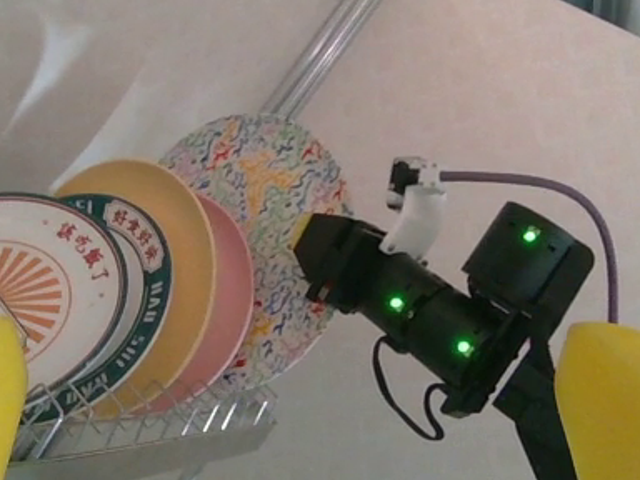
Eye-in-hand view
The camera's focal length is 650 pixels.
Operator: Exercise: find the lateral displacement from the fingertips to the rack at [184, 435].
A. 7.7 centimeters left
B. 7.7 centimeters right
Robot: A
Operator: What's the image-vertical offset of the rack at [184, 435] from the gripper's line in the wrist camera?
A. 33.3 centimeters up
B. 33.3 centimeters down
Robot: B
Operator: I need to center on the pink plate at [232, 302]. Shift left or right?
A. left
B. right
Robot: A
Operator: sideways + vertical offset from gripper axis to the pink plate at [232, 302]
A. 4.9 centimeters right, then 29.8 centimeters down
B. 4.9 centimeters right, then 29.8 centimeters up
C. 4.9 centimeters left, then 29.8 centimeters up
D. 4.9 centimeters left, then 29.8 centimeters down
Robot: D
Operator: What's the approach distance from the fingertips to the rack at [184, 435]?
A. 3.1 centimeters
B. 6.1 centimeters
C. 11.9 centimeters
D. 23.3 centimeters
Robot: D
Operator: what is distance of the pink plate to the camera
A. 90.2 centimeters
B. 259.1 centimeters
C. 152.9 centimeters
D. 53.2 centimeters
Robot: D
